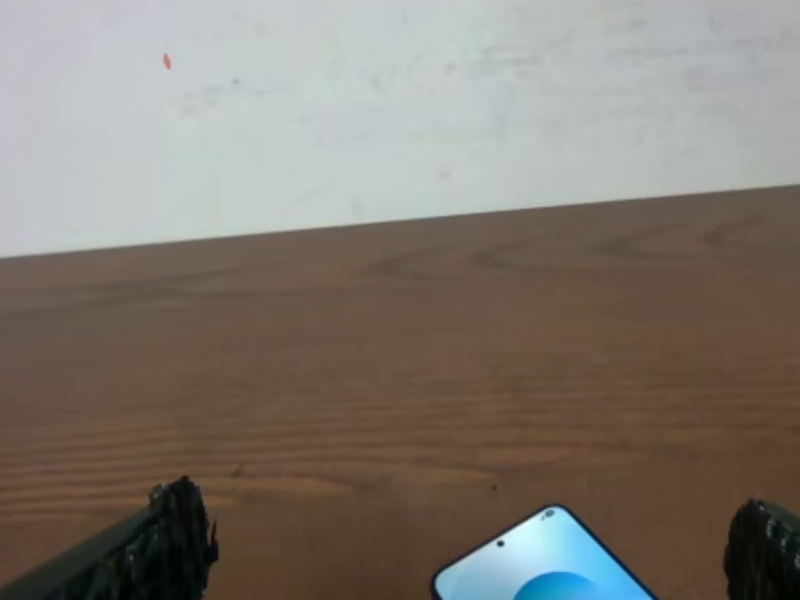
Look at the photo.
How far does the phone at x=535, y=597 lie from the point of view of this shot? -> About 252mm
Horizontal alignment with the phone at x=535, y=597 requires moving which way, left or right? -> Right
